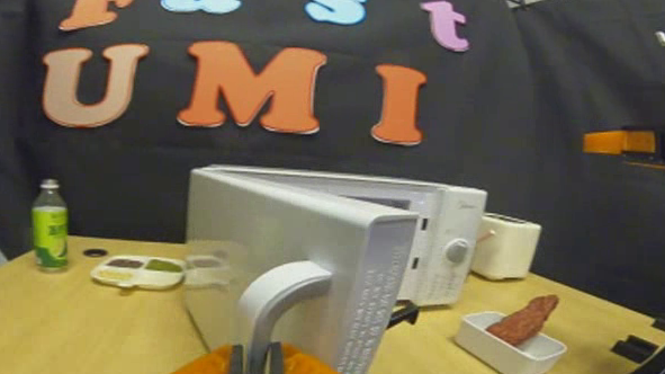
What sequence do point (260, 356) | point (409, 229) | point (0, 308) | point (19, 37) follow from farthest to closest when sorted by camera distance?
1. point (19, 37)
2. point (0, 308)
3. point (409, 229)
4. point (260, 356)

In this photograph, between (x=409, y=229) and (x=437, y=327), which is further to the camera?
(x=437, y=327)

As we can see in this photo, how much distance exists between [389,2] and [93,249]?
1.132m

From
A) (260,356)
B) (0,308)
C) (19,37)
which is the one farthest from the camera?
(19,37)

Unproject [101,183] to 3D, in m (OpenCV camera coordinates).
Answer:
(-0.634, -0.020, 0.850)

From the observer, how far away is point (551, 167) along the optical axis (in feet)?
3.915

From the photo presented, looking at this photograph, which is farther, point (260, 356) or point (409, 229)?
point (409, 229)

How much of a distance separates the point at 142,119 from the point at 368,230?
906 millimetres

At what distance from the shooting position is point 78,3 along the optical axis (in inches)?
29.85

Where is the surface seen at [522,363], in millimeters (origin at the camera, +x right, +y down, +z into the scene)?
(227, 210, 317)

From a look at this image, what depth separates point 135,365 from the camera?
0.296 m

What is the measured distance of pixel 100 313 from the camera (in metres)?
0.392

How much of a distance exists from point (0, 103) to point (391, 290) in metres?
1.237

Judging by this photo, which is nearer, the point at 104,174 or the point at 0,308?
the point at 0,308

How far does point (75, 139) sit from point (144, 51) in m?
0.346

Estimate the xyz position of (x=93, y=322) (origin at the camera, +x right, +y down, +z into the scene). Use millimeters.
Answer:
(-303, 203, 361)

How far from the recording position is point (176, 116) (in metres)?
0.873

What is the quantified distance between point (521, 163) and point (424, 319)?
2.924 ft

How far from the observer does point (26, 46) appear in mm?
739

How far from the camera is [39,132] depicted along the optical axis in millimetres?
784

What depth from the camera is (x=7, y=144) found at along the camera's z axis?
0.768m

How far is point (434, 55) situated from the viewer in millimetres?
1020

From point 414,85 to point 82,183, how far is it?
1.014 meters
